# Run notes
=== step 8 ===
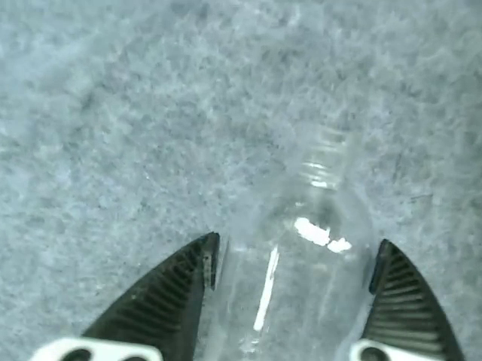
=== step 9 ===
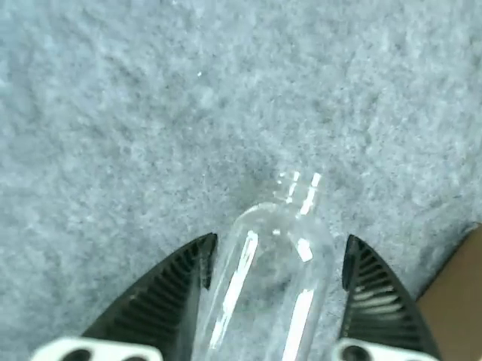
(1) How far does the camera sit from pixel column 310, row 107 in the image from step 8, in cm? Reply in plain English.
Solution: The distance from the camera to pixel column 310, row 107 in the image from step 8 is 10.9 centimeters.
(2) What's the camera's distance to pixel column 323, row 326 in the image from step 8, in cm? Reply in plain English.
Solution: The camera is separated from pixel column 323, row 326 in the image from step 8 by 12.4 centimeters.
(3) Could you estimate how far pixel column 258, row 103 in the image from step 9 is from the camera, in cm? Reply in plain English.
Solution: Along the camera's viewing axis, pixel column 258, row 103 in the image from step 9 is 13.2 centimeters out.
